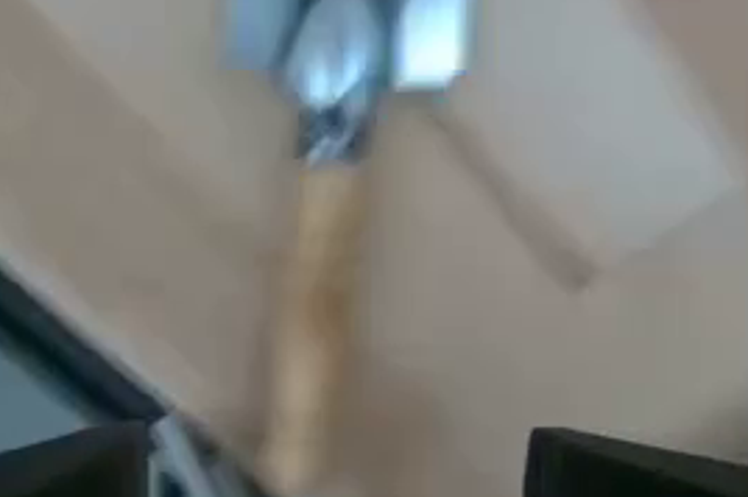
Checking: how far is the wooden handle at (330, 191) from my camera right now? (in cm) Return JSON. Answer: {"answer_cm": 19.9}
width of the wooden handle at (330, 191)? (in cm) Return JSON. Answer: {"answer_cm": 1.7}
